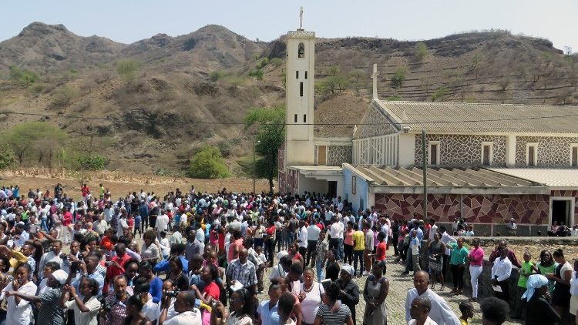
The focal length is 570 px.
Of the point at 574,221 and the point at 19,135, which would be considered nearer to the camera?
the point at 574,221

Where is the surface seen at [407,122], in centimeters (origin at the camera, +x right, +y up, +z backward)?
(630, 215, -3056)

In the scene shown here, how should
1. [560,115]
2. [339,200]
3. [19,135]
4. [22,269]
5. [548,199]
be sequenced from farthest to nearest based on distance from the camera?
1. [19,135]
2. [560,115]
3. [339,200]
4. [548,199]
5. [22,269]

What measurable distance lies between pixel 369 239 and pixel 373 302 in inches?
293

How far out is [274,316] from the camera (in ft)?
21.2

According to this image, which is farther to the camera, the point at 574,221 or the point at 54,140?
the point at 54,140

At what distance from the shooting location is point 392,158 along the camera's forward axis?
31.3m

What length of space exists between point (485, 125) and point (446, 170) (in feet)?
14.2

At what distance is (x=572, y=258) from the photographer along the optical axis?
17.1m

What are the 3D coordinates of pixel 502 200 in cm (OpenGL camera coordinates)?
(903, -162, -2433)

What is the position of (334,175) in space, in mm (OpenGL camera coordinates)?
(2620, -739, -33344)

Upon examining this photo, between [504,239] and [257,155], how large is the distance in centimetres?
3894

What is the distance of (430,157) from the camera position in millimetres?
30672

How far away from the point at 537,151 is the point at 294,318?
28868 millimetres

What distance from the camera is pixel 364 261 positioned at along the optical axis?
50.8 ft

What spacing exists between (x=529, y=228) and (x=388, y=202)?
6.25 metres

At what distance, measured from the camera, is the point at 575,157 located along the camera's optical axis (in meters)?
32.5

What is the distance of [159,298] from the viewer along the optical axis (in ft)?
25.5

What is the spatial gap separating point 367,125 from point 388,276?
22.9 metres

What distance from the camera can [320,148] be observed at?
137ft

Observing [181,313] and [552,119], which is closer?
[181,313]

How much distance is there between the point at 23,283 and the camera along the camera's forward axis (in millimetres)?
7902

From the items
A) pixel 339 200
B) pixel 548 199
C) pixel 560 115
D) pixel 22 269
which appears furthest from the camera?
pixel 560 115
